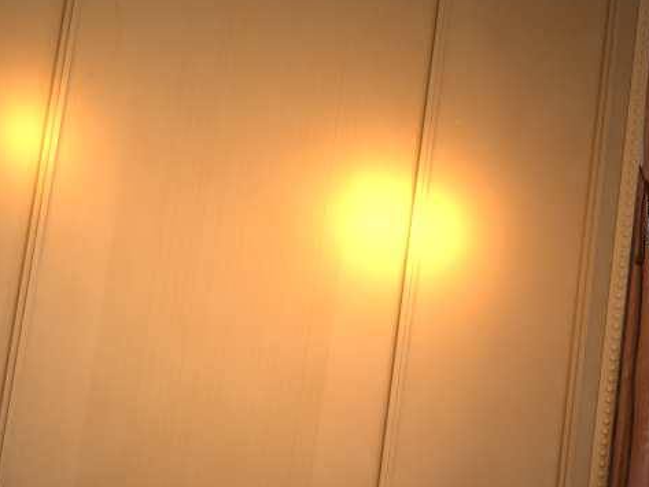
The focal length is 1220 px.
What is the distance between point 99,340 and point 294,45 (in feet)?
4.23

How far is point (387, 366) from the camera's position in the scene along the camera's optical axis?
4370 millimetres

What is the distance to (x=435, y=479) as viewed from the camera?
4.35m

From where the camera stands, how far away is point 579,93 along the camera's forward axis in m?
4.67

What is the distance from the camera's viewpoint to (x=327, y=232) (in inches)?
172

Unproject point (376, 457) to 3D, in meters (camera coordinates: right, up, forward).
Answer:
(0.19, -0.76, 4.31)

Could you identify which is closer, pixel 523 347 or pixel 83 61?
pixel 83 61

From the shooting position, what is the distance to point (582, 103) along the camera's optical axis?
4.66 meters

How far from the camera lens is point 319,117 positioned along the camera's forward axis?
14.5 feet

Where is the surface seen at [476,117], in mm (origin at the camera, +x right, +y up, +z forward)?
(564, 466, 4598)

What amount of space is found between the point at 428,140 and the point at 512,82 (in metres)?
0.41

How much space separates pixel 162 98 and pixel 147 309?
0.72m

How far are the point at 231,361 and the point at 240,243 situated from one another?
414 millimetres

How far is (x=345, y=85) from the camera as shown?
14.7 feet

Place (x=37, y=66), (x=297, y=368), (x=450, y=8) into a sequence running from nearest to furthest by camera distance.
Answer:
(x=37, y=66), (x=297, y=368), (x=450, y=8)

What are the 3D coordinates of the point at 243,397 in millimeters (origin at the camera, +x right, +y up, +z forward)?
(-280, -532, 4176)

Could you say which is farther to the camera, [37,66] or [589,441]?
[589,441]

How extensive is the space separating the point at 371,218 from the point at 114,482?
132 cm

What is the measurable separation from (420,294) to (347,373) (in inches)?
15.9

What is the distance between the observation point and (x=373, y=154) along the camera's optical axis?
4.47m

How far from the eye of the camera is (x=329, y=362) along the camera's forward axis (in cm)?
431

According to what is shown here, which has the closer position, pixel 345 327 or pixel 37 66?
pixel 37 66

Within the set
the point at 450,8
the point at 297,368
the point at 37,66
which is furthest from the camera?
the point at 450,8
